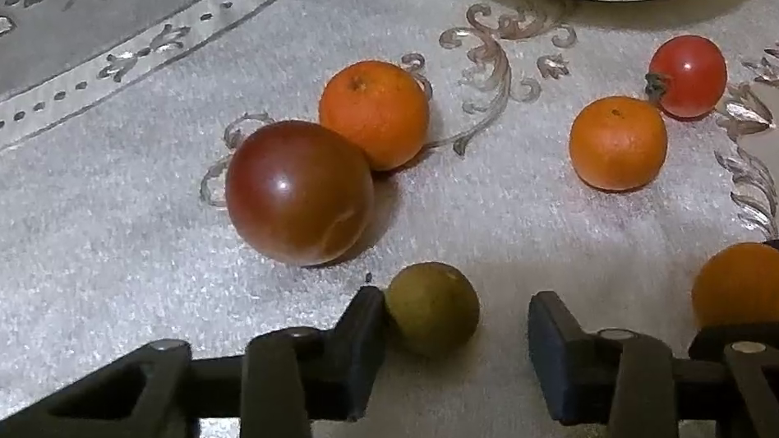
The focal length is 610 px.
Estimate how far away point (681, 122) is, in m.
0.208
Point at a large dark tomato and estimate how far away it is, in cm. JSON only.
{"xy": [298, 191], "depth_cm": 15.1}
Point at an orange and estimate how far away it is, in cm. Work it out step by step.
Position in the image: (375, 126)
Opposite edges: (338, 71), (423, 148)
Apparent span = √((423 − 338)² + (148 − 71)²) = 115 px
Physical span ≈ 3.5 cm
Distance from the camera = focal length × physical span ÷ apparent span = 610 × 3.5 ÷ 115 = 18.6 cm
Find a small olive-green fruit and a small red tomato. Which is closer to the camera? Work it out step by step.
Small olive-green fruit: at (432, 308), depth ≈ 14.4 cm
Small red tomato: at (689, 76), depth ≈ 19.5 cm
Compare the depths: 14.4 < 19.5
Closer to the camera: small olive-green fruit
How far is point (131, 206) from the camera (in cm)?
18.4
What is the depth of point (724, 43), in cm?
23.1
